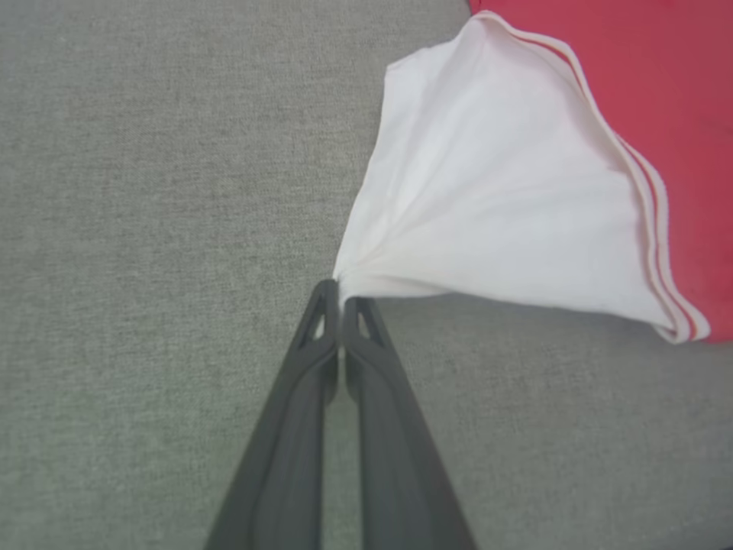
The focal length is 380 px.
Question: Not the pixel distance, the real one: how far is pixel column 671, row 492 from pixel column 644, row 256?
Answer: Around 86 millimeters, point to point.

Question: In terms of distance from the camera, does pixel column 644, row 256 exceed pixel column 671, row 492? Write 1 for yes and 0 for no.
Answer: 1

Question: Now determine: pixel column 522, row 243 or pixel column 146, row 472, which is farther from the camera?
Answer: That's pixel column 522, row 243.

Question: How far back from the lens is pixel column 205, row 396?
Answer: Maybe 121 millimeters.

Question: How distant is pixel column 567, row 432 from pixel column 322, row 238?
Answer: I get 108 millimeters.

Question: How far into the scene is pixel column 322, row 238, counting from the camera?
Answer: 140 millimeters, roughly.

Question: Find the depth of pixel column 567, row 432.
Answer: Close to 127 millimeters.

